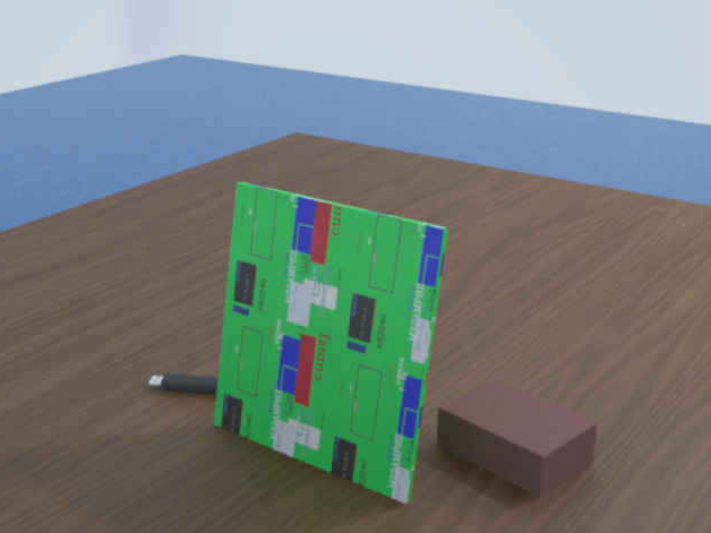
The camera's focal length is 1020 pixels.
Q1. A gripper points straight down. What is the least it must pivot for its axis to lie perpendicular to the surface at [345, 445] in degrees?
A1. 78°

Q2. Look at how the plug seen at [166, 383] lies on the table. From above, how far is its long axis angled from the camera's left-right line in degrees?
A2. 8°

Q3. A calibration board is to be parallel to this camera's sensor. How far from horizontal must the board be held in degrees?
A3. 68°

